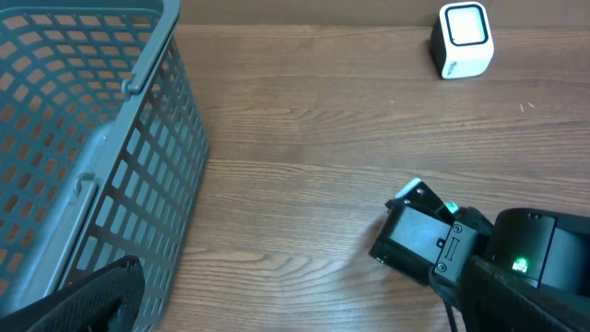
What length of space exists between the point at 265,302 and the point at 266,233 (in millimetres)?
102

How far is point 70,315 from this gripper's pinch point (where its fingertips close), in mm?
57

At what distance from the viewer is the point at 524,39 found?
2.094 feet

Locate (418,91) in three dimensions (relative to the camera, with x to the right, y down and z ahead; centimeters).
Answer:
(24.4, -14.9, 59.1)

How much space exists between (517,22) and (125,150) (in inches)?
31.49

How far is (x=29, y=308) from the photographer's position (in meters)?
0.06

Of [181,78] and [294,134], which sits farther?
[294,134]

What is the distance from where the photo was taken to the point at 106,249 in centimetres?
26.6

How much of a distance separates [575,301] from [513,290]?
0.498 ft

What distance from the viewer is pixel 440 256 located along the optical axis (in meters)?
0.24

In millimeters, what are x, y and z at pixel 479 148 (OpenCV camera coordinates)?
(325, -33, 525)

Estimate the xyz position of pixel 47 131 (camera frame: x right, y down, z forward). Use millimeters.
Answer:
(-391, -56, 466)

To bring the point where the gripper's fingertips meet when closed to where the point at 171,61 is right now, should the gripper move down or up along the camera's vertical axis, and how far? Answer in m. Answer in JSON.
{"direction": "up", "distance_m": 0.159}

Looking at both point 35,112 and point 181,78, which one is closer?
point 181,78

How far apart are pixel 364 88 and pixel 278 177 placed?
25.5cm

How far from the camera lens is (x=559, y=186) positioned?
0.48 meters

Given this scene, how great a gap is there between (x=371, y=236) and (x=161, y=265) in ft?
0.99

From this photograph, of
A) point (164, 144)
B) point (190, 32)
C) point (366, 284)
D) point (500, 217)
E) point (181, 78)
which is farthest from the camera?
point (190, 32)

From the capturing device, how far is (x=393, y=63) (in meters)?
0.63

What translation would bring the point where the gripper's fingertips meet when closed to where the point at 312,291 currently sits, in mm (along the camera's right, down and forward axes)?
(26, 149, 341)

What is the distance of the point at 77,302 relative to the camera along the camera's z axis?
6.8 centimetres

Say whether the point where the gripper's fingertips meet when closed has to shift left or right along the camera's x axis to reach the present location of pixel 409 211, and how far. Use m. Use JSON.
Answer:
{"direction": "right", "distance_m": 0.101}

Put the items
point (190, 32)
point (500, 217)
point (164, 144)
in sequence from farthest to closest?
point (190, 32)
point (164, 144)
point (500, 217)

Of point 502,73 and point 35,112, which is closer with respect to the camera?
point 35,112

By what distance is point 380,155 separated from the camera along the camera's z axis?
532 mm

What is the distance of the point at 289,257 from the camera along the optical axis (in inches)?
18.11

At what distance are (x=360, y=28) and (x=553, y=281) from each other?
63.9 cm
